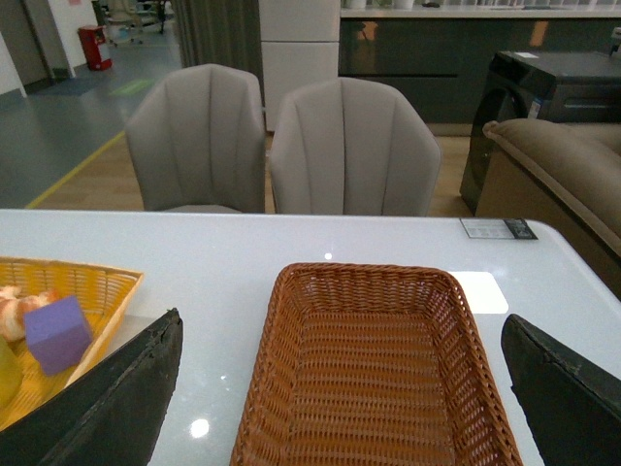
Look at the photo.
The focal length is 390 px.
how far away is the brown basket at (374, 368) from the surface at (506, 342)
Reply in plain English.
The actual distance between the surface at (506, 342) and the brown basket at (374, 368) is close to 405 mm.
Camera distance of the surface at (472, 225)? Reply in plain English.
The range from the camera to the surface at (472, 225) is 801 mm.
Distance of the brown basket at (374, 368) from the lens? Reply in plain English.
In this image, the depth of the brown basket at (374, 368) is roughly 478 mm.
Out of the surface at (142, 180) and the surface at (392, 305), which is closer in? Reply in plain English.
In this photo, of the surface at (142, 180) and the surface at (392, 305), the one closer to the camera is the surface at (392, 305).
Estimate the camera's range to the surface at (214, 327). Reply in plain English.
In camera coordinates, the surface at (214, 327) has a depth of 532 mm.
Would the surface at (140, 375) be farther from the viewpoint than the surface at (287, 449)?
no
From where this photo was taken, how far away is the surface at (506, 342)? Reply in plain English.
The distance from the camera to the surface at (506, 342) is 97 mm.
